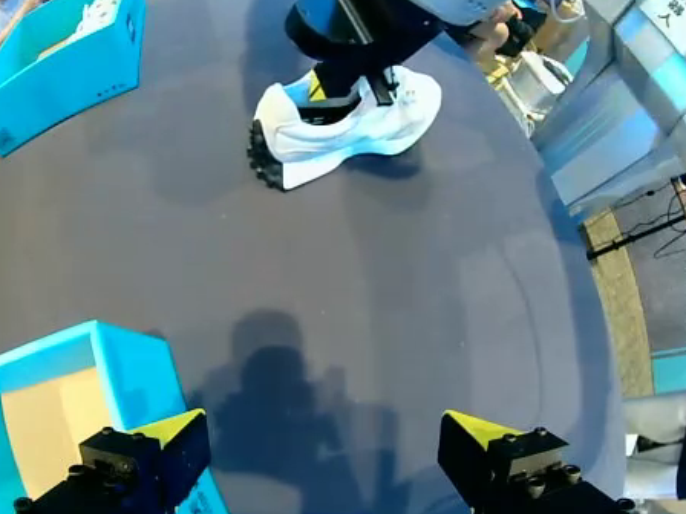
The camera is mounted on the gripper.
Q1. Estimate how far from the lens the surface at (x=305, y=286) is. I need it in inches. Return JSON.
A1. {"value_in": 13.5}

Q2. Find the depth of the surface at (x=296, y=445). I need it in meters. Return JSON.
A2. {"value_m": 0.287}

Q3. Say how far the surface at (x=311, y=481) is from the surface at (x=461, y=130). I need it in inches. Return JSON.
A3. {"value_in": 20.9}

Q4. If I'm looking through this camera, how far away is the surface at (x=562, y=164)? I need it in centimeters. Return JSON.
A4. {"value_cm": 69.9}

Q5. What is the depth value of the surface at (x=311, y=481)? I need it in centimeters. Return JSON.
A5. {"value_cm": 27.6}

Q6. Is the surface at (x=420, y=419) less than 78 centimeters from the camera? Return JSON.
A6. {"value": true}

